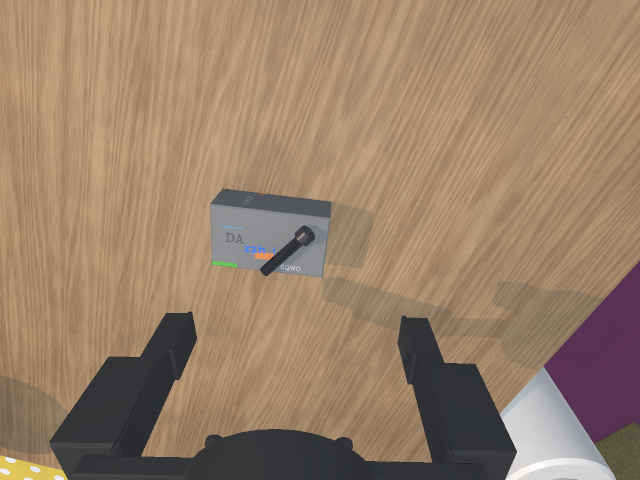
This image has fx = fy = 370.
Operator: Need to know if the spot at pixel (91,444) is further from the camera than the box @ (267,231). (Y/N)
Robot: N.
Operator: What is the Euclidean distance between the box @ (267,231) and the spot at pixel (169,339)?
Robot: Around 70 mm.
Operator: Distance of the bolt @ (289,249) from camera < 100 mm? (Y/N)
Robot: N.
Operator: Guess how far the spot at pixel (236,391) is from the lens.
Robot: Around 281 mm.
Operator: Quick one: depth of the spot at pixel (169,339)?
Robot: Around 147 mm.
